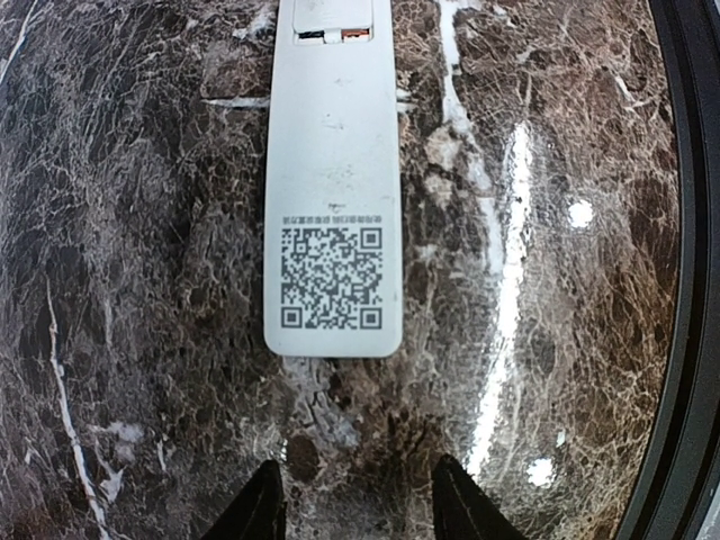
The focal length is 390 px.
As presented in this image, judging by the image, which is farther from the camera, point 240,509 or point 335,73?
point 335,73

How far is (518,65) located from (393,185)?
2.91 inches

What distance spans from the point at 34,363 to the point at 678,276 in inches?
10.26

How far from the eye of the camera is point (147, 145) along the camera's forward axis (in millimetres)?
123

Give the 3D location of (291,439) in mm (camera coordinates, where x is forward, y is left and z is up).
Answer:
(115, 19, -54)

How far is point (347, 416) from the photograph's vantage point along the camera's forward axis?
0.374 ft

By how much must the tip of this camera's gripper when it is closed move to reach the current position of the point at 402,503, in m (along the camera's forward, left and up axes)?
(0.019, -0.015, -0.022)

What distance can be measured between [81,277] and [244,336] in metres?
0.072

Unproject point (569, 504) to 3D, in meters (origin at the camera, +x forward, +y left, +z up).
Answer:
(0.106, -0.079, -0.084)

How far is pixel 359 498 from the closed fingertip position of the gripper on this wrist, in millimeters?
29

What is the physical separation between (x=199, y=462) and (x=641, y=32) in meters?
0.248

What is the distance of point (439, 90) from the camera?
117 mm

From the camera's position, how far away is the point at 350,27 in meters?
0.097

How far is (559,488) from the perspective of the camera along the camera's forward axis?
10.7 cm

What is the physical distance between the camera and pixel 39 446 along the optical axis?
0.122m

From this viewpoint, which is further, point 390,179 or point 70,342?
point 70,342

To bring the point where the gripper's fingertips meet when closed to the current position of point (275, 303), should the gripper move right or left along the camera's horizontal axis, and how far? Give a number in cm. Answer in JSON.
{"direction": "left", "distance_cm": 2.1}

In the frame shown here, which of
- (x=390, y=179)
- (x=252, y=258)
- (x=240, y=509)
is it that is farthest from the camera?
(x=252, y=258)

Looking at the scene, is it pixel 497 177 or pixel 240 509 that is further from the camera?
pixel 497 177

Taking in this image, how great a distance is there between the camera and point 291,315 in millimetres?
95

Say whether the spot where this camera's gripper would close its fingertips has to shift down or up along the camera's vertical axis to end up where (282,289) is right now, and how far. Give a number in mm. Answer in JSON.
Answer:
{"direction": "up", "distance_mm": 49}

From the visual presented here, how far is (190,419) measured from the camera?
0.117m

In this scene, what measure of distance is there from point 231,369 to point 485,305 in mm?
82

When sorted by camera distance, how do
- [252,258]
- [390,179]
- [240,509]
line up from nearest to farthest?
[240,509] → [390,179] → [252,258]

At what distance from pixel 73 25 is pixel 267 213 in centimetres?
16.5

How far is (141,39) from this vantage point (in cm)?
12.7

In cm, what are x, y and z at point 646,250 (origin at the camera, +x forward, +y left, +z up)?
(10.9, -10.5, 0.8)
